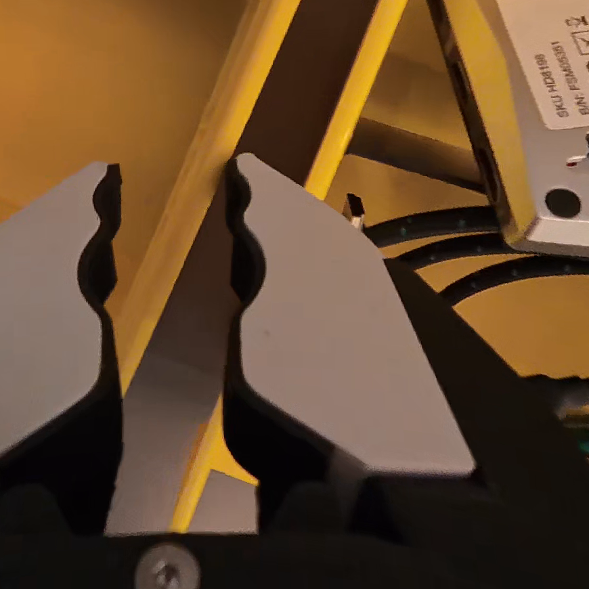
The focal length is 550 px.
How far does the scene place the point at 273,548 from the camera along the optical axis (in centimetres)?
5.8

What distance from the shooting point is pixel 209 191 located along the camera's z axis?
14.2cm

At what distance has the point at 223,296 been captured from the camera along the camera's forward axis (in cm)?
25.9

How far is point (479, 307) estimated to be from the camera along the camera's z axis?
0.263 metres

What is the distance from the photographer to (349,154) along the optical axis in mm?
225

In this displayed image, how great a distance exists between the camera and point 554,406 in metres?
0.158

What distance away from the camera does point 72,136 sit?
0.723 ft

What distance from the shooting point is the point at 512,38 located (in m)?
0.141

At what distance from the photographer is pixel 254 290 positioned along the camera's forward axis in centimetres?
10.0
